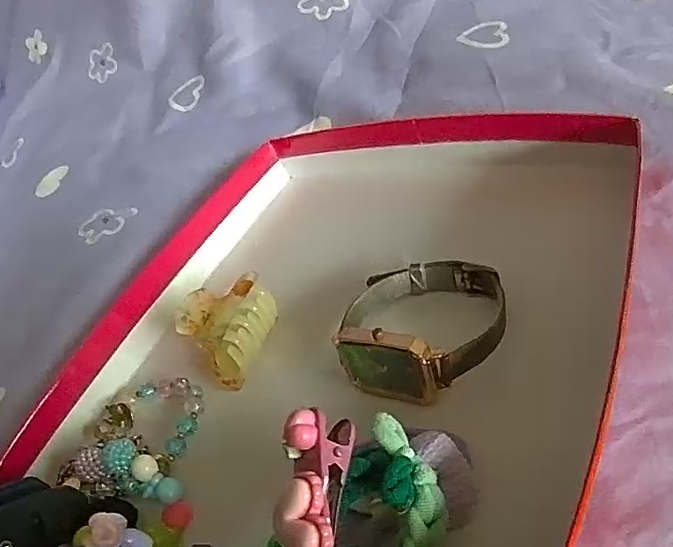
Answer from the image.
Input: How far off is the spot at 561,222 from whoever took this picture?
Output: The camera is 0.211 m from the spot at 561,222.
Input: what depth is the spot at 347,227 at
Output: Depth: 0.263 m.
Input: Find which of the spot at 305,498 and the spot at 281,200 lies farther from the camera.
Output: The spot at 281,200, I'd say.
